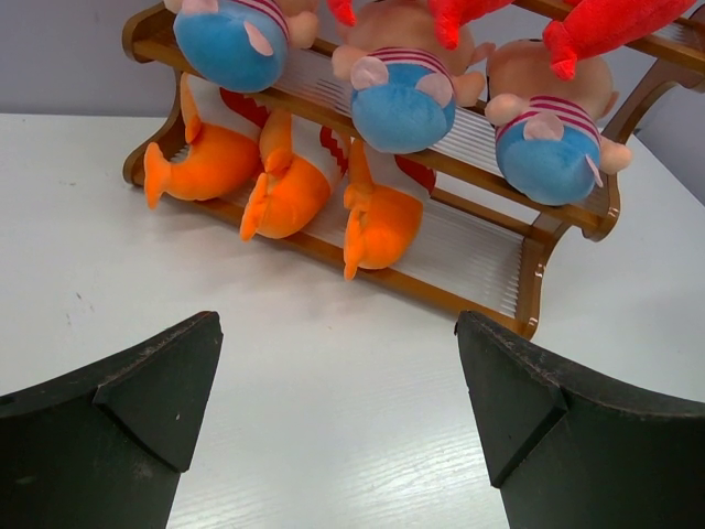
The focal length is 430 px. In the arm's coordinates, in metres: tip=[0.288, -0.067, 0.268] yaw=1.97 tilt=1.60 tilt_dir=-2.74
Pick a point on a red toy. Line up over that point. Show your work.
Red toy: pixel (598, 27)
Going straight down, the gripper lands at: (287, 498)
Error right in the image ≈ 0.163 m
Error up in the image ≈ 0.220 m
Image right, in the arm's axes = (cos(yaw), sin(yaw)) = (cos(1.97), sin(1.97)) = (-0.389, 0.921)
Image up, in the arm's axes = (-sin(yaw), cos(yaw)) = (-0.921, -0.389)
Move = error right × image right + error up × image up = 0.163 × (-0.389, 0.921) + 0.220 × (-0.921, -0.389) = (-0.266, 0.065) m
New position = tip + move = (0.288, -0.067) + (-0.266, 0.065) = (0.022, -0.002) m
Length of the move = √((-0.266)² + 0.065²) = 0.274 m
Already lined up (within 0.02 m)? 0.274 ≥ 0.02, so no
